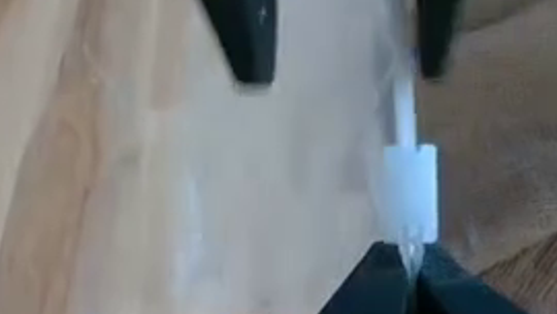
Is the spot at pixel 159,17 out past 21 cm from the camera? Write 1 for yes and 0 for no.
Answer:
1
Give me the range from the camera to the spot at pixel 149,149. I need it in centimeters.
Answer:
approx. 26.2 cm
Quick one: depth of the spot at pixel 234,139? I need it in centimeters.
Answer:
approx. 26.2 cm
Tell me the distance between the spot at pixel 149,149 and the spot at pixel 108,176. I need it in centimeters.
Answer:
approx. 1.8 cm
Which is farther from the spot the photo was taken from, the spot at pixel 151,108 or the spot at pixel 180,275?
Answer:
the spot at pixel 151,108
What's the range from the camera to the spot at pixel 108,176? I need it in centimeters.
Answer:
approx. 25.8 cm
Checking: how far is the spot at pixel 234,139 from the spot at pixel 159,17? I need it in centimeters.
Answer:
approx. 7.3 cm
